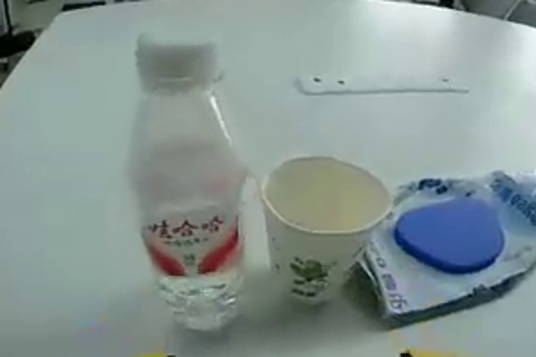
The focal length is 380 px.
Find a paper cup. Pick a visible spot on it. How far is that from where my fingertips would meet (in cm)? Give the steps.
Where the fingertips would meet: pixel (282, 338), depth ≈ 12.4 cm
Paper cup: pixel (323, 204), depth ≈ 24.2 cm
Ahead = object depth - fingertip depth = 24.2 - 12.4 = 11.8 cm
Right of the fingertips ≈ 2.4 cm
Down from the fingertips ≈ -4.2 cm
Straight-line distance = sqrt(ahead^2 + right^2 + down^2) = sqrt(11.8^2 + 2.4^2 + (-4.2)^2) = 12.8 cm
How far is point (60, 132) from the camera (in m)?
0.374
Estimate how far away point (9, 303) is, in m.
0.211
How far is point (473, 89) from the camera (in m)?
0.570
